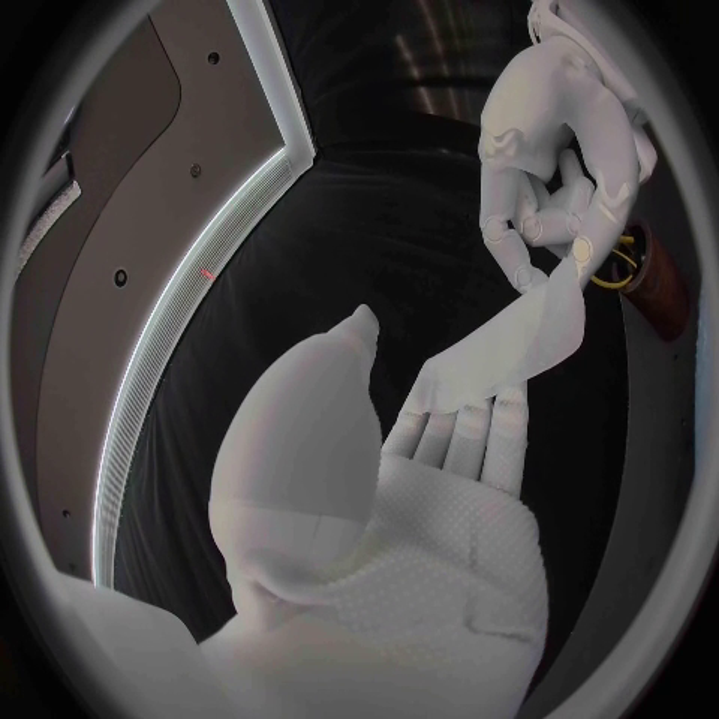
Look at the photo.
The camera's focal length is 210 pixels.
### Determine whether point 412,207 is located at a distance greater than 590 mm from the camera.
yes

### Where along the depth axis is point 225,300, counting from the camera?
943 mm

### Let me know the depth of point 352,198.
924 mm

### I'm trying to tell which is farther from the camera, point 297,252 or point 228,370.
point 297,252

